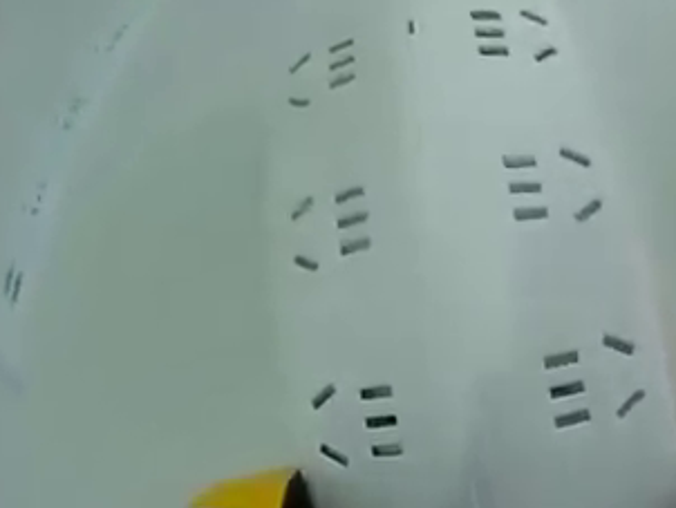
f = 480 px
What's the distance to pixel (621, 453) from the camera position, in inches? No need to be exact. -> ~3 inches
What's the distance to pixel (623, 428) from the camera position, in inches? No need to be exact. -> ~3 inches
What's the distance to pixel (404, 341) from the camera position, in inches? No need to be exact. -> ~4 inches
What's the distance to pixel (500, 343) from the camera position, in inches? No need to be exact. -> ~4 inches
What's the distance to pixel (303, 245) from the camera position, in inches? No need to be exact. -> ~4 inches
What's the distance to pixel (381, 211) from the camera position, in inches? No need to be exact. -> ~4 inches
